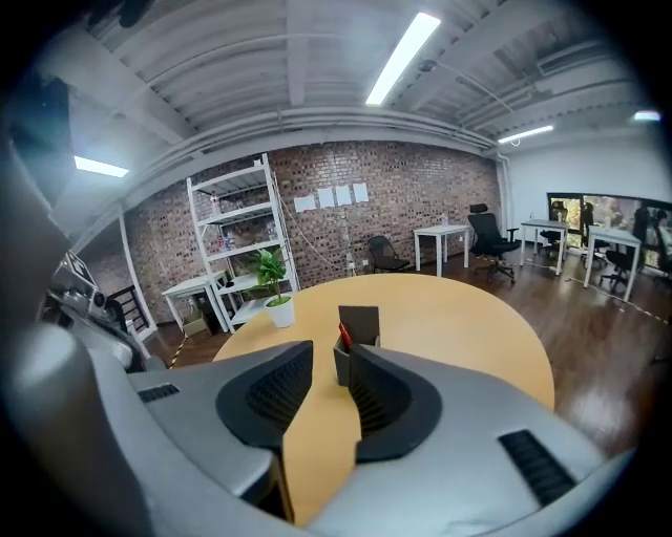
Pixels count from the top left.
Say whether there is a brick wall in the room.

Yes, there is.

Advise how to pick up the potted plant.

Grip the pot gently, keeping it upright.

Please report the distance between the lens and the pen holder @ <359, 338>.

30 cm

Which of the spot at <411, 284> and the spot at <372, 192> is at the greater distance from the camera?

the spot at <372, 192>

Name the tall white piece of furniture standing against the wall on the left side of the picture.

A shelving unit.

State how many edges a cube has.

A cube has twelve edges.

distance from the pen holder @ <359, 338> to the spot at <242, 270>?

236 cm

